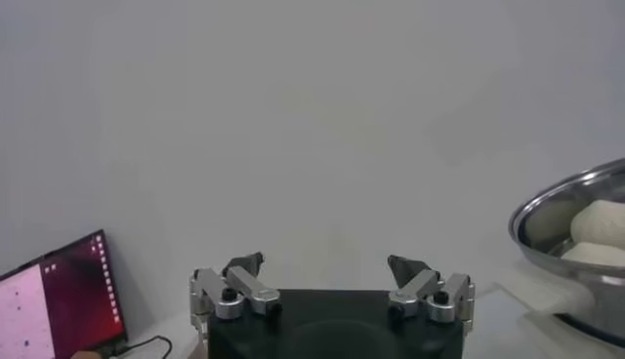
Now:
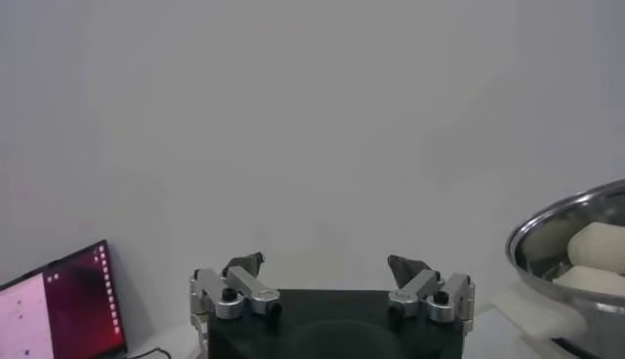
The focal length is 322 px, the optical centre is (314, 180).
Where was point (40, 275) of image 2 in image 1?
[37, 266]
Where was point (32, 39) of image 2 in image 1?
[20, 24]
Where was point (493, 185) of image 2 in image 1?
[494, 168]
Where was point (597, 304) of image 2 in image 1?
[603, 278]
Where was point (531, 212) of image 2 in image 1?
[536, 192]
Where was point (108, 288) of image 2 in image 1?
[107, 277]
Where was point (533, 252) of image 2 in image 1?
[537, 231]
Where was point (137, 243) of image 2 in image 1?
[134, 232]
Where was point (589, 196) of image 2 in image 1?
[594, 174]
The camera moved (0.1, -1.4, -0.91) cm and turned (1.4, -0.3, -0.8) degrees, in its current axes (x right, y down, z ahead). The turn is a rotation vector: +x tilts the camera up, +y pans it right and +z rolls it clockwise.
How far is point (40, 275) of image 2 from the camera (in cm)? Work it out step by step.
Match in image 1: (37, 266)
Lens distortion: small
With the camera's turn undone = (37, 266) rotated by (-1.4, 0.3, 0.8) degrees = (37, 270)
Disparity in y = 270 − 275 = -5 px, too small to triangulate
Estimated depth ≈ 74.7 cm
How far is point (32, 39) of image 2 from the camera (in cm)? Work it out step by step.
Match in image 1: (20, 24)
Lens distortion: small
With the camera's turn undone = (20, 24) rotated by (-1.4, 0.3, 0.8) degrees = (29, 30)
Disparity in y = 30 − 39 = -9 px, too small to triangulate
Estimated depth ≈ 73.1 cm
